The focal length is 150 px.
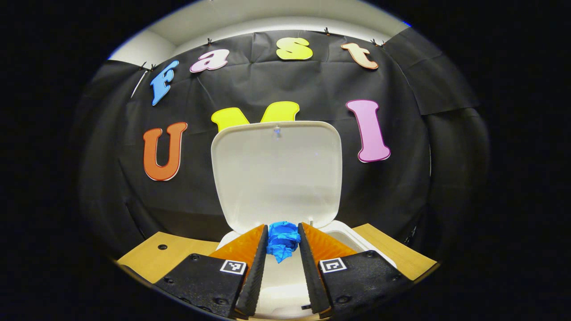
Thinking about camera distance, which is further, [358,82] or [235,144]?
[358,82]

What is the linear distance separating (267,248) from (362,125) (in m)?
0.542

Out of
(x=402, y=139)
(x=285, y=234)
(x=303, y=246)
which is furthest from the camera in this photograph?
(x=402, y=139)

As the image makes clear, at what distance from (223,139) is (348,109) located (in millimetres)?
486

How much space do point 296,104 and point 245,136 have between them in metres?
0.390

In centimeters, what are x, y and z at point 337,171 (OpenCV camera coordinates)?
(7.5, 1.2, 19.3)

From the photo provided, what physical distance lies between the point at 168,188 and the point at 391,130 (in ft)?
3.127

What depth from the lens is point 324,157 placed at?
0.188 metres

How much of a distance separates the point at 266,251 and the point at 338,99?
576mm

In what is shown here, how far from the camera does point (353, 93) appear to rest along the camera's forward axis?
18.01 inches

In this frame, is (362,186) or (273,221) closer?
(273,221)

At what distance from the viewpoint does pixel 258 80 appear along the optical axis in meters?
0.482

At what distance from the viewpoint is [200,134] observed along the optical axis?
1.516ft

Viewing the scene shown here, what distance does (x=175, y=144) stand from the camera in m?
0.450

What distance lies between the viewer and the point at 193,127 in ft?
1.511

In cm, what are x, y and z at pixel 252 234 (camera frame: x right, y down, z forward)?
(-2.9, 7.5, 11.5)

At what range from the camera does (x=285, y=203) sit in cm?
19.4

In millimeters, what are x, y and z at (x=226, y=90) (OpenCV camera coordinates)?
(-235, -338, 471)

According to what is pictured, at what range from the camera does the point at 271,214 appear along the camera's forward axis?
0.195 m

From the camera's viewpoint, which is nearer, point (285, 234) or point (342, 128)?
point (285, 234)

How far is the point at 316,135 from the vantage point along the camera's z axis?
0.598 feet

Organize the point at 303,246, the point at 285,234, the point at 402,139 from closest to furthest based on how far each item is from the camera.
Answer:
the point at 303,246 < the point at 285,234 < the point at 402,139

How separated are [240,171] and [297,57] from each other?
65.1 cm
